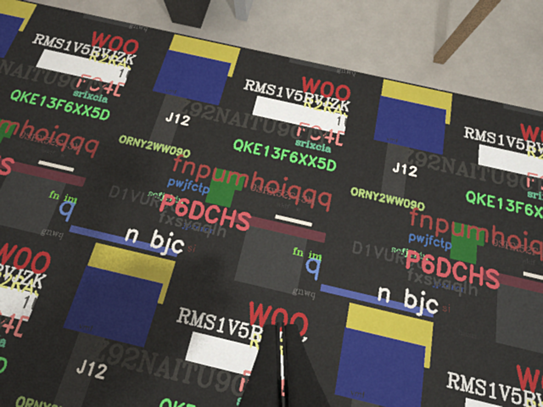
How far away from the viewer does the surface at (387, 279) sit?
Its depth is about 23.4 cm.

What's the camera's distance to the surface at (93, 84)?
Maybe 27.0 cm.

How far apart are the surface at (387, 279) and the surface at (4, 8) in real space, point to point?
Looks like 48.6 cm.

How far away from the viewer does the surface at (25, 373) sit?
That's 21.1 cm.

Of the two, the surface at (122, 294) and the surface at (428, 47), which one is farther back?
It's the surface at (428, 47).

